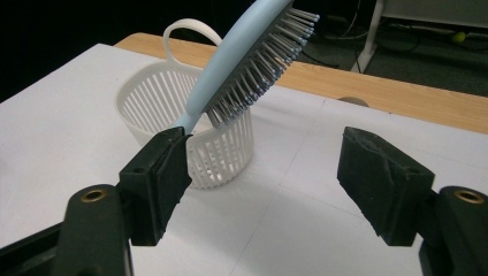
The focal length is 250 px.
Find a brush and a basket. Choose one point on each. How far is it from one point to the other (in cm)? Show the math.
Brush: at (261, 45), depth: about 14.3 cm
Basket: at (151, 97), depth: about 29.1 cm
Offset across the image: about 11.8 cm
Depth offset = 29.1 - 14.3 = 14.8 cm
Distance = sqrt(offset across the image^2 + depth offset^2) = sqrt(11.8^2 + 14.8^2) = 18.9 cm
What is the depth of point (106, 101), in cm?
40.4
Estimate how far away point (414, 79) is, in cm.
136.0
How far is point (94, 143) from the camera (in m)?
0.342
